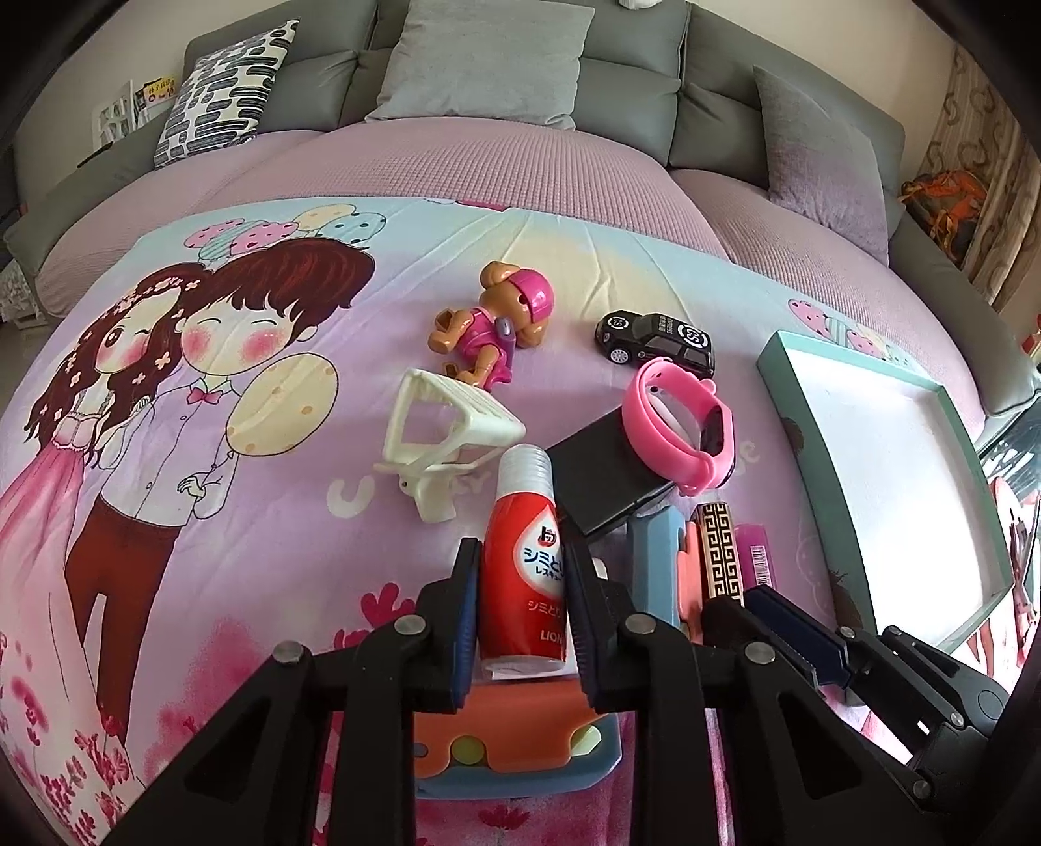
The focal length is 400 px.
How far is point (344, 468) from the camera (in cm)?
16.1
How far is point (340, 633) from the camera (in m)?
0.12
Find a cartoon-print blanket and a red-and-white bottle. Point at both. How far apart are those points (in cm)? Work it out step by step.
Cartoon-print blanket: at (196, 509), depth ~ 13.7 cm
Red-and-white bottle: at (522, 636), depth ~ 9.2 cm
Offset across the image ~ 14.9 cm
Depth offset = 13.7 - 9.2 = 4.5 cm
Straight-line distance = sqrt(offset across the image**2 + depth offset**2) = sqrt(14.9**2 + 4.5**2) = 15.6 cm
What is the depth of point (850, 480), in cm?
18.8
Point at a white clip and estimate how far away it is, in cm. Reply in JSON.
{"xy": [428, 468], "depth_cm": 13.4}
